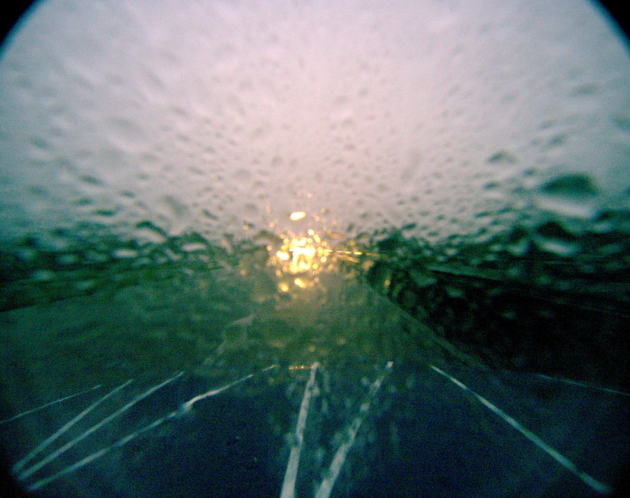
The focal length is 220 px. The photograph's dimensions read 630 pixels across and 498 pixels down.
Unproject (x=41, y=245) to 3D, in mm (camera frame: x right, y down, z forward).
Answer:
(-54762, -1237, 44039)

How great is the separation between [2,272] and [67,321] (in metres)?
33.2

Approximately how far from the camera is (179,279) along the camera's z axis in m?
14.9

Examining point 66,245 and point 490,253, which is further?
point 66,245

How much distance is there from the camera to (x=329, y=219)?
44.5 m

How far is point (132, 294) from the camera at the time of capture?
9.85 m

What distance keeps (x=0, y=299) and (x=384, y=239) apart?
61.8m

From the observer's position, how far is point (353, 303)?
3.96 ft

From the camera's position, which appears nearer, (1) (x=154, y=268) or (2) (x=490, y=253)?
(2) (x=490, y=253)

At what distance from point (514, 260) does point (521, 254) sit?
821 millimetres

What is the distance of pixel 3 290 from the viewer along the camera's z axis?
17277 millimetres

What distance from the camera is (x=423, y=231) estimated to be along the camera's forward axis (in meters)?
41.1

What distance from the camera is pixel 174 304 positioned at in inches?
292

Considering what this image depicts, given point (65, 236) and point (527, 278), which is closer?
point (527, 278)

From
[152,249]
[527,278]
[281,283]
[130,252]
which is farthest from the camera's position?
[152,249]

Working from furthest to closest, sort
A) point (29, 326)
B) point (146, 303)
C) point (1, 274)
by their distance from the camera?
point (1, 274) > point (146, 303) > point (29, 326)

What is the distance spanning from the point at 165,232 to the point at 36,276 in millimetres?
48538

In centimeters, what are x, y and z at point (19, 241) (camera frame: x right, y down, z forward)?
(-5687, -183, 4241)

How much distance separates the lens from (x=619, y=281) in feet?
8.66

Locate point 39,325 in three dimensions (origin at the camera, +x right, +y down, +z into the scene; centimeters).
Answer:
(-713, 191, 570)

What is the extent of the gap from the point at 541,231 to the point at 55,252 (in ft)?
259

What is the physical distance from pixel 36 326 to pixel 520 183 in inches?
1304

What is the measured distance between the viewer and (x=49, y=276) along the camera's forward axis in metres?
28.4
